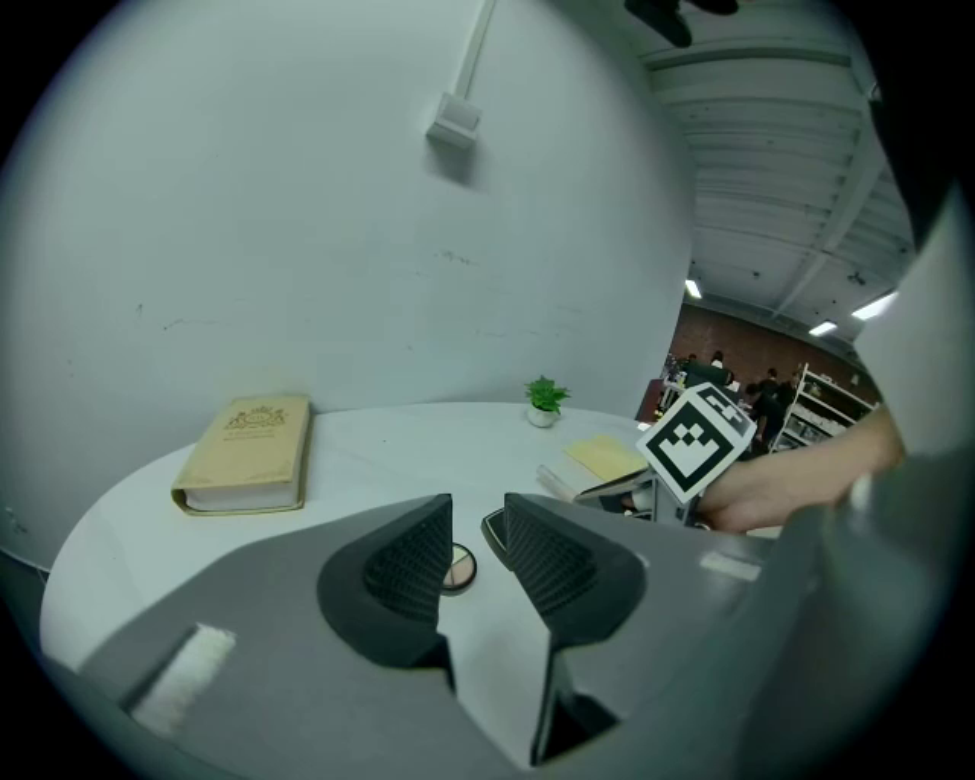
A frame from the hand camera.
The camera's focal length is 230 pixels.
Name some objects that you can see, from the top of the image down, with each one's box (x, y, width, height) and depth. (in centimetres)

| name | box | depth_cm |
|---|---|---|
| small green potted plant | [526, 375, 44, 53] | 46.6 |
| yellow notepad | [565, 436, 82, 45] | 40.2 |
| round makeup compact | [442, 542, 35, 52] | 17.8 |

